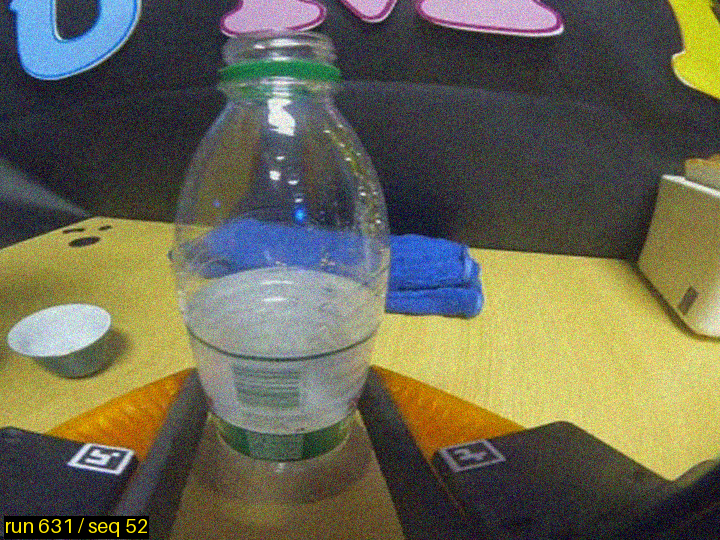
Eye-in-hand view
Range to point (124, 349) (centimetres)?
about 23.2 centimeters
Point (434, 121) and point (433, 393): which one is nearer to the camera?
point (433, 393)
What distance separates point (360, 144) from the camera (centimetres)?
about 10.1 centimeters
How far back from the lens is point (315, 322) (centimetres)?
about 9.4 centimeters
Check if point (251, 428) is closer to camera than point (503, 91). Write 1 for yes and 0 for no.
1
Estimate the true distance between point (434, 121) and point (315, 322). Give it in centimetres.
about 33.3 centimeters
